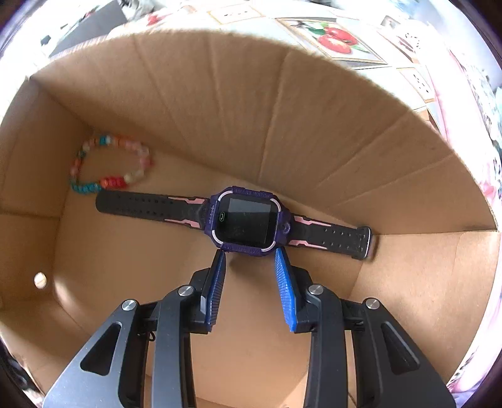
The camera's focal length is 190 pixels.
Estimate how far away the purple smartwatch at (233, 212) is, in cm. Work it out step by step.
True size ≈ 4.1 cm
Endpoints: (228, 251), (238, 187)
Size in the image = √((238 - 228)² + (251 - 187)²) = 65 px
Depth = focal length · true size / size in the image = 190 · 4.1 / 65 = 12.0 cm
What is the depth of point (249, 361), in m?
0.120
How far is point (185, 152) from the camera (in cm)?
12.2
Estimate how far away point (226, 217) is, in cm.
11.8
